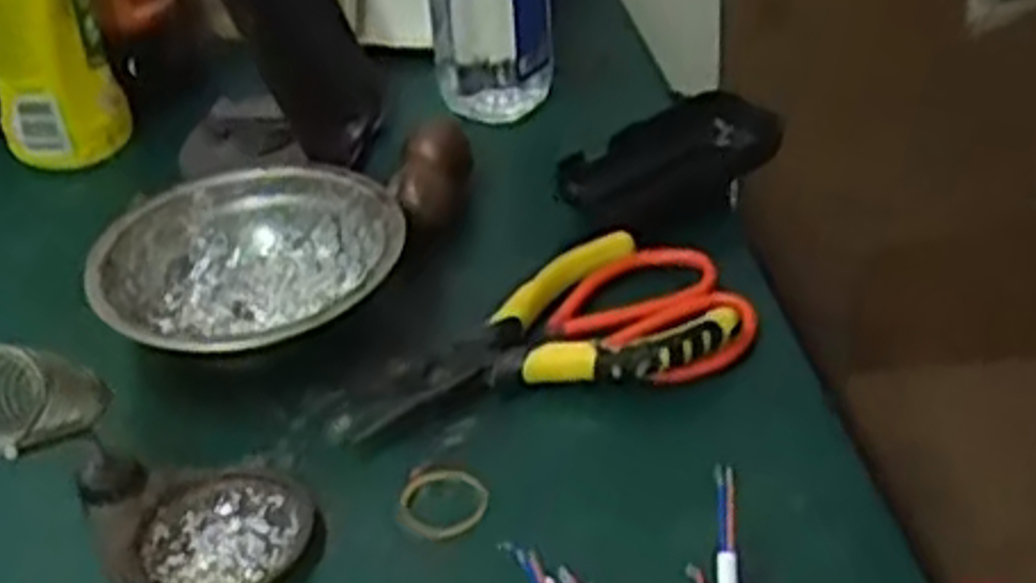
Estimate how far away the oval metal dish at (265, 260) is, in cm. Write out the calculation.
Endpoints: (84, 291), (407, 226)
Actual size ~ 13.8 cm
Size in pixels = sqrt((407 - 84)**2 + (291 - 226)**2) = 329 px
Focal length ~ 1280 px
Depth = focal length * actual size / size in pixels = 1280 * 13.8 / 329 = 53.7 cm
